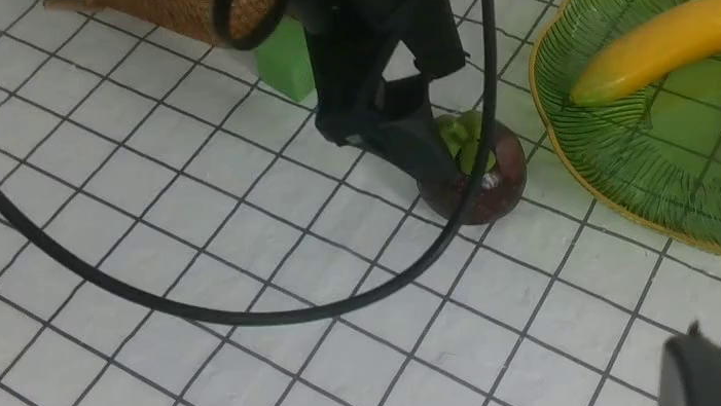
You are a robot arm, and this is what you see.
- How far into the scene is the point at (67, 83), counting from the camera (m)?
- 0.661 m
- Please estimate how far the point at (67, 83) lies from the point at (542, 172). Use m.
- 0.333 m
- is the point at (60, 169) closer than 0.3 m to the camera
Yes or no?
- No
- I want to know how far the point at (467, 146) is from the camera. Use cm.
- 51.4 cm
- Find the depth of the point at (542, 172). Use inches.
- 22.3 in
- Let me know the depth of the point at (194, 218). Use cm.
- 58.1 cm
